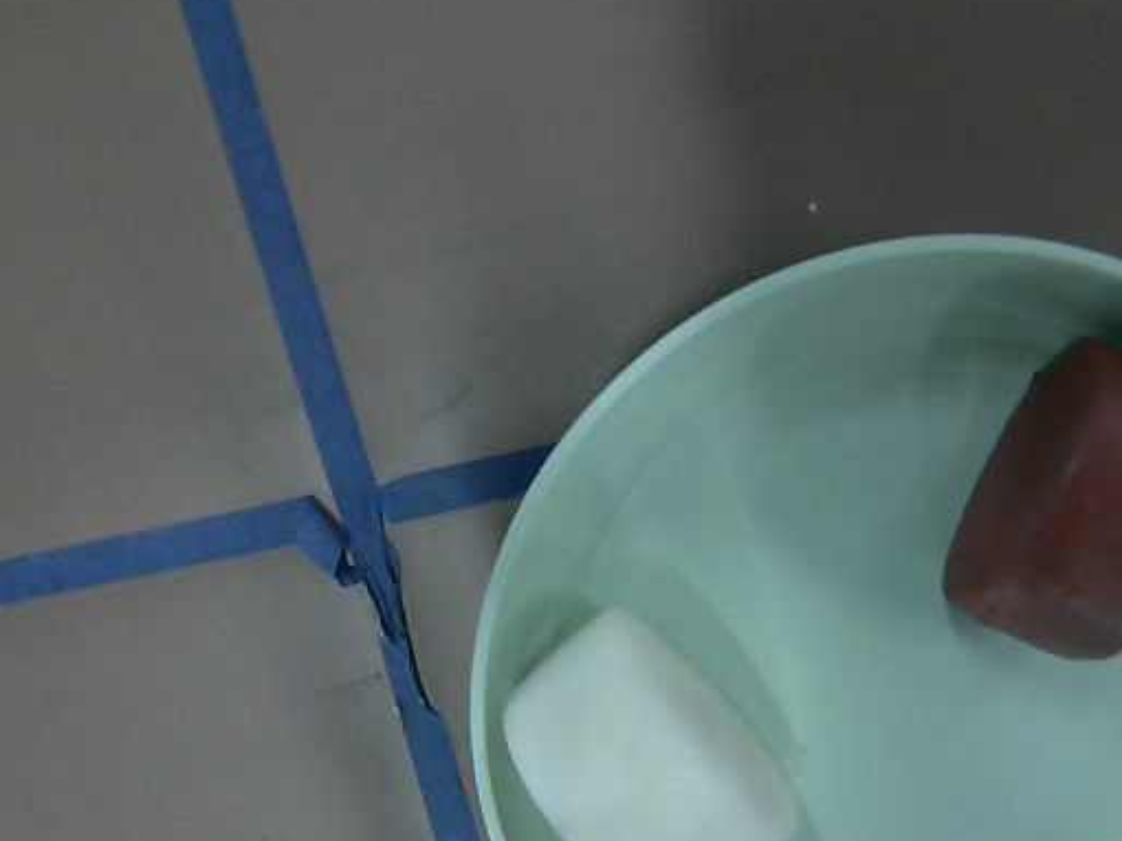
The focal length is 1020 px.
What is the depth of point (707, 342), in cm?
19.8
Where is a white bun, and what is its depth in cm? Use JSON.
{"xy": [650, 762], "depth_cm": 20.4}
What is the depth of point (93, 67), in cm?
19.3
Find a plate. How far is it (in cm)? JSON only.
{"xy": [878, 712], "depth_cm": 22.8}
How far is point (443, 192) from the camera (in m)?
0.201
